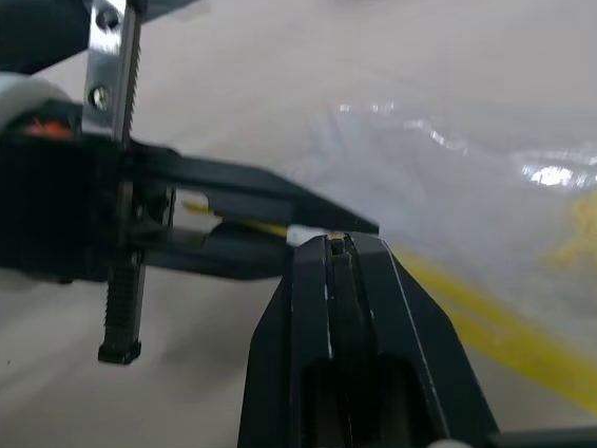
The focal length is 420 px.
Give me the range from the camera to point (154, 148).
About 12.3 cm.
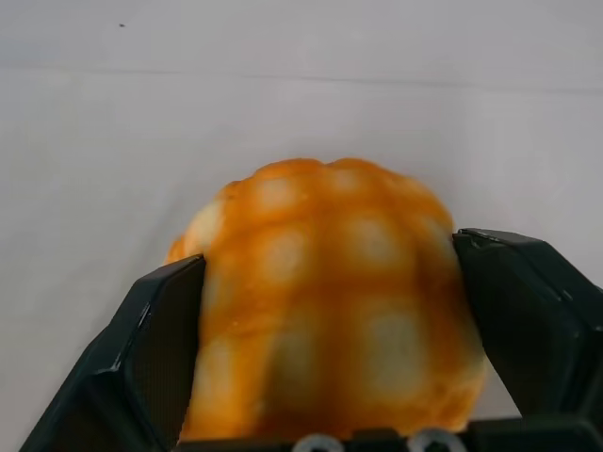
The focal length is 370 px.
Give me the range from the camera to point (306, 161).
About 10.2 cm.
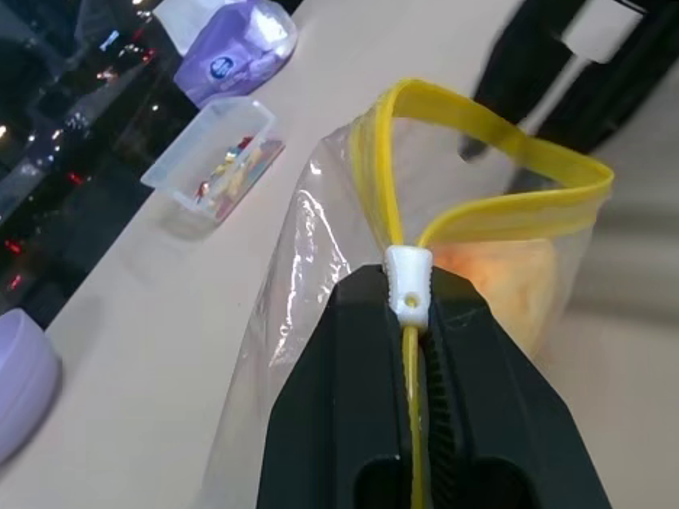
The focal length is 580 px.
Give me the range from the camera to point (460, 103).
About 15.6 cm.
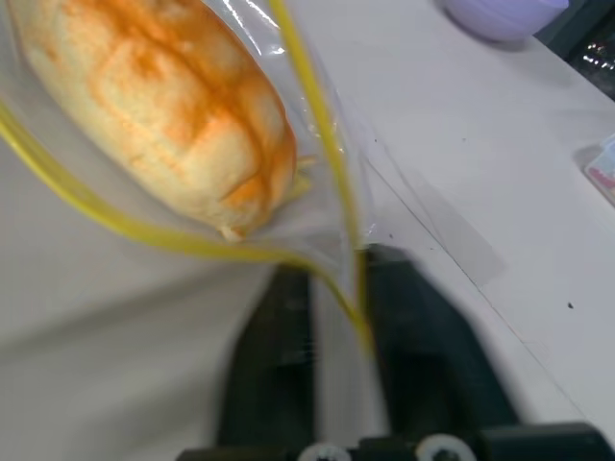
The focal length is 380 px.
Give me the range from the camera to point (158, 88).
About 8.9 cm.
